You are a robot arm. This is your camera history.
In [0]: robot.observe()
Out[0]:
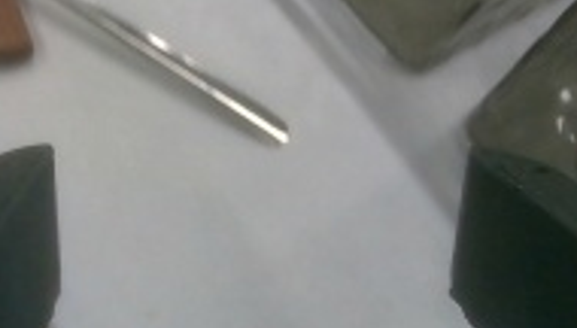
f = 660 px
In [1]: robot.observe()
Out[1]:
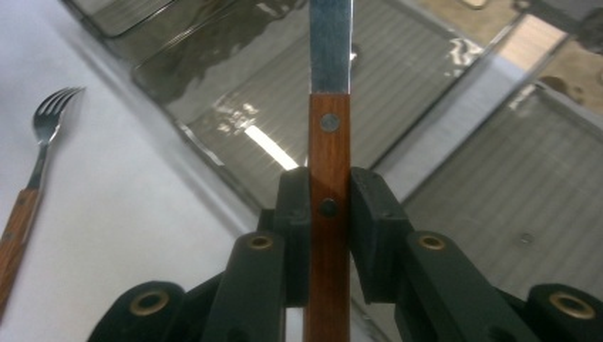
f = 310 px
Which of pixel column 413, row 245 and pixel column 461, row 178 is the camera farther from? pixel column 461, row 178
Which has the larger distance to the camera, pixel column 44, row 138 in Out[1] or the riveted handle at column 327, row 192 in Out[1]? pixel column 44, row 138 in Out[1]
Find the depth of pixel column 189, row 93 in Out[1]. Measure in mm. 279 mm
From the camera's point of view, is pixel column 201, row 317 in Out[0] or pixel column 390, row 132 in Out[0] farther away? pixel column 390, row 132 in Out[0]
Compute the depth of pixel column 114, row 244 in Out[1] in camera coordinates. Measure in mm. 230 mm
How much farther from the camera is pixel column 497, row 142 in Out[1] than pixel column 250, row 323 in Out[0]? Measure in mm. 50 mm
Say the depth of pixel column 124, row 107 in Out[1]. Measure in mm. 277 mm
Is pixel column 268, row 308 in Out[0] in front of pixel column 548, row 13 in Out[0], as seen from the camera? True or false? true
